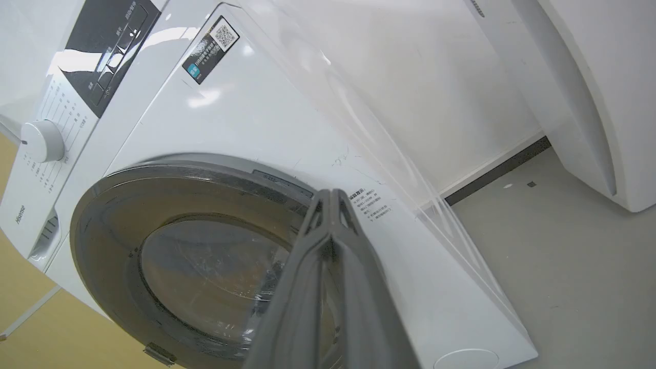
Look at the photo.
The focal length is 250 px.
Query: Which of these two is further from the camera: pixel <213, 64>, the door located at <113, 215>?
Result: door located at <113, 215>
Query: How far does the camera sit from pixel <518, 333> in centimetres? Leave out the unit.
Result: 40.4
Query: In the actual world, pixel <260, 119> is how far from the door located at <113, 215> in centimetres? Leave out the unit.
Result: 25.6
Query: Tell me which of pixel <191, 351> and pixel <260, 119> sits nearer to the lens.
Result: pixel <260, 119>
Query: Check if pixel <148, 312> is closer to camera than pixel <380, 22>. True or false?
Result: true
Query: Distance of pixel <584, 90> from the lens in centimetres? Leave out the unit.
Result: 38.4
Query: Q: distance between pixel <148, 312> and pixel <584, 90> in centimetres? Leave out the unit.
Result: 83.4
